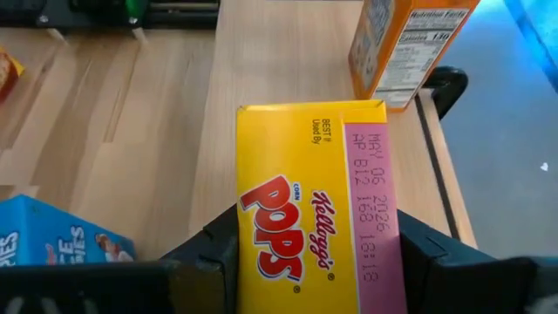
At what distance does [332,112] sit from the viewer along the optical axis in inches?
2.86

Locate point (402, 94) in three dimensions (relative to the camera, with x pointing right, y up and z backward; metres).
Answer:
(0.097, 0.051, -0.230)

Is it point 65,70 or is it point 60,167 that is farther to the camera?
point 65,70

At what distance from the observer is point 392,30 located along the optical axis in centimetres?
17.9

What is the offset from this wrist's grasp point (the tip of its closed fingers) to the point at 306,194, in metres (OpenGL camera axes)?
(-0.005, 0.009, 0.041)

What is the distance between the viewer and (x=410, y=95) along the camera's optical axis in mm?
231

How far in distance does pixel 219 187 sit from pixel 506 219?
132.1cm

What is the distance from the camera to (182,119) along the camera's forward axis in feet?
1.00

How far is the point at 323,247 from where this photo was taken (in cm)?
6.5

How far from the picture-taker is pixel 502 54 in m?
1.55

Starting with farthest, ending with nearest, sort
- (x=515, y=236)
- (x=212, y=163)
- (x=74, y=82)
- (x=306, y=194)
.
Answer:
(x=515, y=236) > (x=74, y=82) > (x=212, y=163) > (x=306, y=194)

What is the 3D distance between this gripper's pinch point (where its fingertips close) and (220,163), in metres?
0.14

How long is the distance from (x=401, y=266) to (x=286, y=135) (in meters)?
0.04

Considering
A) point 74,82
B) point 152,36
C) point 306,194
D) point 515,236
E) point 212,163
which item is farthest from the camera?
point 515,236

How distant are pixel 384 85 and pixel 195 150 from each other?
0.618ft

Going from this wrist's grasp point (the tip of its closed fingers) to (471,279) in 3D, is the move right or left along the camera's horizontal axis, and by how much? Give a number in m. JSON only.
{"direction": "right", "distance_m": 0.022}

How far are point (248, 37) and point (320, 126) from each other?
264 mm

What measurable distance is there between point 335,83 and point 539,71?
5.993 feet

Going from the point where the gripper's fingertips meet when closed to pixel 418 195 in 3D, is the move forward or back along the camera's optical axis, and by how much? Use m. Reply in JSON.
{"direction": "forward", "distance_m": 0.111}

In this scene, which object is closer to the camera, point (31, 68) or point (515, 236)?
point (31, 68)

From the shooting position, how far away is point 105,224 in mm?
253

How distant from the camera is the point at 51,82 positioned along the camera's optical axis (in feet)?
1.07

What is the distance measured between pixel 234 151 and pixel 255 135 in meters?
0.17

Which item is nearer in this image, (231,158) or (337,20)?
(231,158)

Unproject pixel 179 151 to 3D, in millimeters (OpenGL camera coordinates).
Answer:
(-107, 6, -289)

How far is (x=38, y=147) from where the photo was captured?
28.7cm

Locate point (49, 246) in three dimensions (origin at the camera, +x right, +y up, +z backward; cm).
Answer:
(-11.8, -4.5, -14.1)
